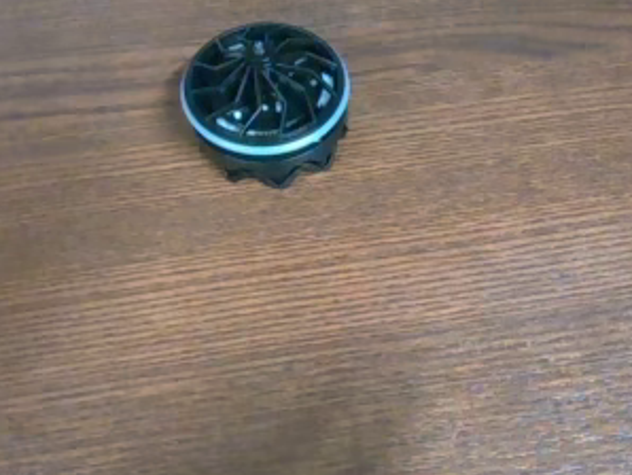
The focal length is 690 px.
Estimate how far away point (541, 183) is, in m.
0.228
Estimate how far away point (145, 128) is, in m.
0.236
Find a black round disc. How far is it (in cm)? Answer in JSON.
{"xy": [264, 100], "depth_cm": 20.9}
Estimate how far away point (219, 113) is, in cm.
20.7
